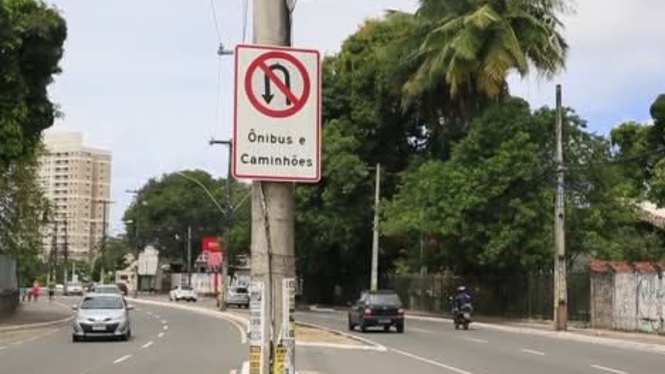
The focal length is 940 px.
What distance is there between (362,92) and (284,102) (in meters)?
51.5

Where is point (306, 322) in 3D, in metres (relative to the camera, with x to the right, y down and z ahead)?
(-1.14, 6.03, 41.71)

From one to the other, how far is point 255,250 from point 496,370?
13231 millimetres

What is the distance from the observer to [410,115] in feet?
189

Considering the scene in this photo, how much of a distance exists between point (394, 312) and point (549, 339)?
18.7 feet

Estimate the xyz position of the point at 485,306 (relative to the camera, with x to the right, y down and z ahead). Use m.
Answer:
(7.85, 6.14, 47.97)

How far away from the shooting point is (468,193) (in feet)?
137

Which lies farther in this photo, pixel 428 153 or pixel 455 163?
pixel 428 153

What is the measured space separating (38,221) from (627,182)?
35.0 m

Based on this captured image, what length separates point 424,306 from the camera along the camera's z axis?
56353mm

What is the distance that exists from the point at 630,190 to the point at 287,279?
46028 millimetres

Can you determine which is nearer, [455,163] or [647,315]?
[647,315]

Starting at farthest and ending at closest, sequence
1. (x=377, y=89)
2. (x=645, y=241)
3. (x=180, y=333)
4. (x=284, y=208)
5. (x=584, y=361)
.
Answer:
(x=377, y=89) → (x=645, y=241) → (x=180, y=333) → (x=584, y=361) → (x=284, y=208)

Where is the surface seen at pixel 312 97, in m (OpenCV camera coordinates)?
(-0.14, -0.64, 6.73)

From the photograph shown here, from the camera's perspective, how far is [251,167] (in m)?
6.58

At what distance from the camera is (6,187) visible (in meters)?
56.6

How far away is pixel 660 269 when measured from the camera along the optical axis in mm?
32242

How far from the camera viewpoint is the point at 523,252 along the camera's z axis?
4152 centimetres

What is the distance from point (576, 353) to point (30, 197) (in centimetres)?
4122

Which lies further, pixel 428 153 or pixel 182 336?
pixel 428 153

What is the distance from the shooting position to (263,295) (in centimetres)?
667

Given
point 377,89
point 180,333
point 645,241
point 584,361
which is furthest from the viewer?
point 377,89

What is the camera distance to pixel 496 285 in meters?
47.0
